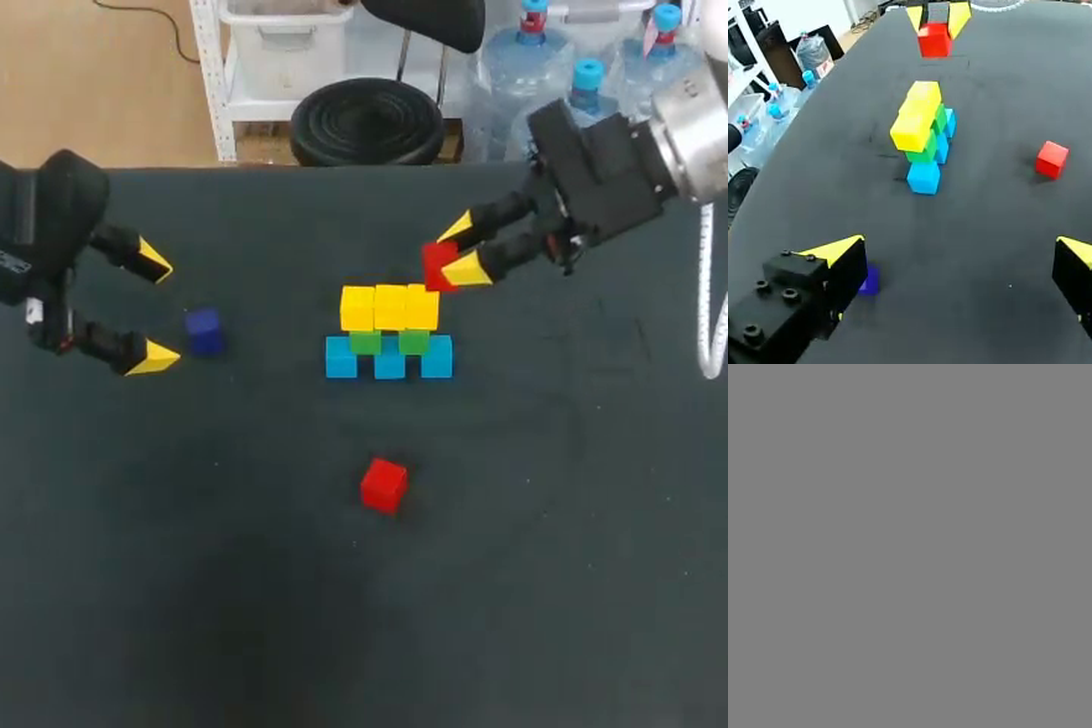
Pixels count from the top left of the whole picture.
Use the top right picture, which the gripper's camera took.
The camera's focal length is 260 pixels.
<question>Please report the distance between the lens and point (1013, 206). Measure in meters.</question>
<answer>approx. 0.285 m</answer>
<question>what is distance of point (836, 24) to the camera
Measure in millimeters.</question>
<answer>approx. 2476 mm</answer>
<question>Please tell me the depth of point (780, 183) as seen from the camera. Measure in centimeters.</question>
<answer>approx. 41.2 cm</answer>
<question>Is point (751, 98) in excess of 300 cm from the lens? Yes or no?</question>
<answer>no</answer>
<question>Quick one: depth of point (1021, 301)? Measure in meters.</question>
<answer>approx. 0.226 m</answer>
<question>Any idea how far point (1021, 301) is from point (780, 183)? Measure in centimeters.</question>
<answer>approx. 39.6 cm</answer>
